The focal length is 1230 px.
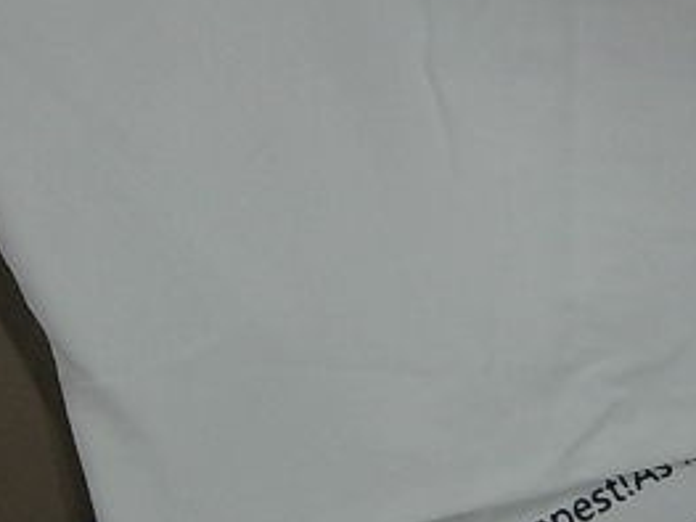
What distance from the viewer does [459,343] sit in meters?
0.358

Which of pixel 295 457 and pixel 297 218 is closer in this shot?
pixel 295 457

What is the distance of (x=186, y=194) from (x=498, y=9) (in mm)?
118

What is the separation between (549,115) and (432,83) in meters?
0.038

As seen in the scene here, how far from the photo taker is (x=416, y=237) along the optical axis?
366mm

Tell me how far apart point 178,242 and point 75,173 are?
3.5 centimetres

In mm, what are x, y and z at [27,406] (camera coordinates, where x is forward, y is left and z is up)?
(328, 87, -39)

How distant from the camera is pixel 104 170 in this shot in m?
0.347

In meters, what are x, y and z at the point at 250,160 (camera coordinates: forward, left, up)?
(0.359, 0.029, 0.029)

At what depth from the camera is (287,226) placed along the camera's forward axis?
1.171ft

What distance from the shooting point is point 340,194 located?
0.363m

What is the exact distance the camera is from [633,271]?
381 mm

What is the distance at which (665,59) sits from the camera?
1.325 feet

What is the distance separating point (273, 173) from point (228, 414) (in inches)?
2.87

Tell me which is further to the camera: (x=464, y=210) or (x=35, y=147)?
(x=464, y=210)

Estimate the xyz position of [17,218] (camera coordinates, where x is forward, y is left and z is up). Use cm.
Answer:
(33.8, 9.2, 1.2)

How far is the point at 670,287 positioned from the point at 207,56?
0.157 meters

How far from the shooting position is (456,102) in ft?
1.250

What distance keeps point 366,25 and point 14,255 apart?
0.419 ft

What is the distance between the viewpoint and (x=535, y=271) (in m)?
0.372
